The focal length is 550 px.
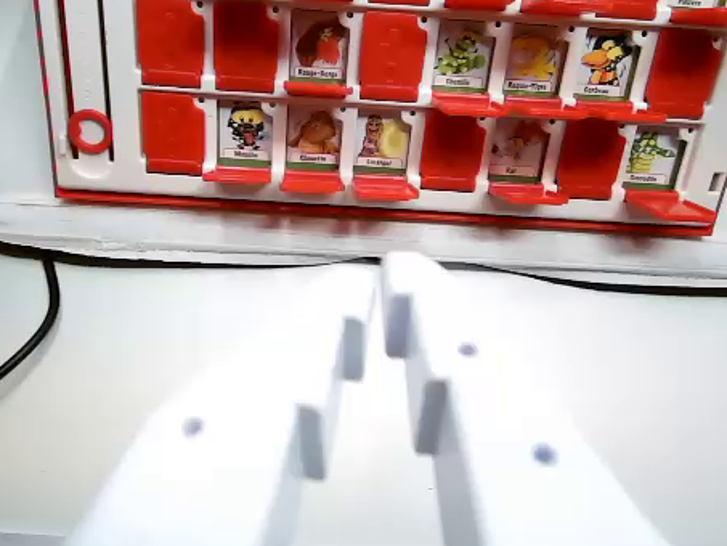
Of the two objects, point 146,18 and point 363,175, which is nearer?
point 146,18

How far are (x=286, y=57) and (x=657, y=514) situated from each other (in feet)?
0.82

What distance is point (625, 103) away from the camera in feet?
0.84

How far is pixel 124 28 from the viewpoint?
0.723ft

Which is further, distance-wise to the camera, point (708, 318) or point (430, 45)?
point (708, 318)

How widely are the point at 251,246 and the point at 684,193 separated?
0.21m

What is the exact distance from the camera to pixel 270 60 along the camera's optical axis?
0.764ft

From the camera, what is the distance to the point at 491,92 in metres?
0.25

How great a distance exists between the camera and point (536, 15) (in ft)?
0.77

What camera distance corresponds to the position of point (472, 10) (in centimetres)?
22.8

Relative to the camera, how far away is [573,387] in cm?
27.2

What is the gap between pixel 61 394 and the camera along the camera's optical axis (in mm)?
241

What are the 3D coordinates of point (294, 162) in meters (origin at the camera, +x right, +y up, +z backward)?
(-0.033, 0.053, -0.262)

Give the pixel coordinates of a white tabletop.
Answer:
[702, 365]

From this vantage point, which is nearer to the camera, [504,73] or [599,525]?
[599,525]

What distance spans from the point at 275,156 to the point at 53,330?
130mm

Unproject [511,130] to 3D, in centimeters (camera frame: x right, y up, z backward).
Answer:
(7.0, 6.7, -26.3)

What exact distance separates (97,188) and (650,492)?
0.28 metres
